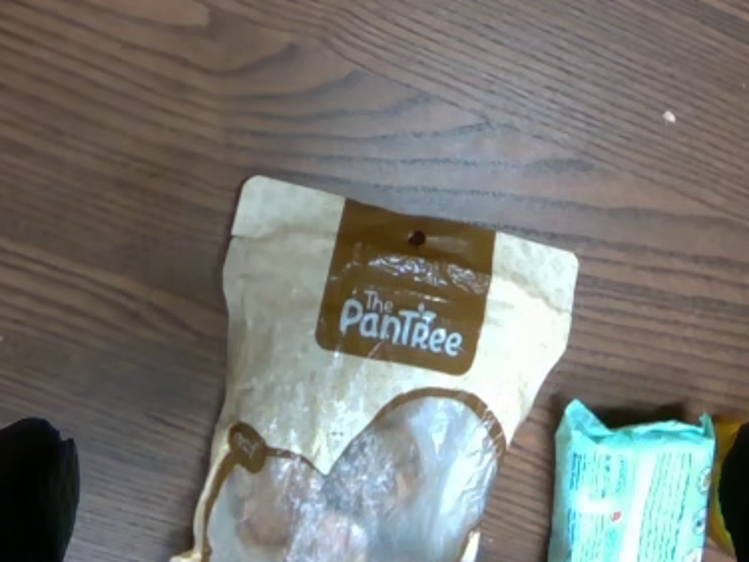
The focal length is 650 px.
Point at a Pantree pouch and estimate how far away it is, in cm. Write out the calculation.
Position in the image: (401, 311)
Opposite edges: (228, 384), (508, 438)
Apparent size = sqrt((508 - 228)^2 + (438 - 384)^2) = 285 px
Physical size ≈ 12.6 cm
Depth = focal length * physical size / apparent size = 650 * 12.6 / 285 = 28.7 cm
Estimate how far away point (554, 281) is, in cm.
29.6
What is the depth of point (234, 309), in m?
0.273
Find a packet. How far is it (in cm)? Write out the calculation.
Position in the image: (636, 471)
Opposite edges: (557, 493), (706, 506)
Apparent size = sqrt((706 - 557)^2 + (506 - 493)^2) = 150 px
Physical size ≈ 6.8 cm
Depth = focal length * physical size / apparent size = 650 * 6.8 / 150 = 29.5 cm
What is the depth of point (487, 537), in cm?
31.4
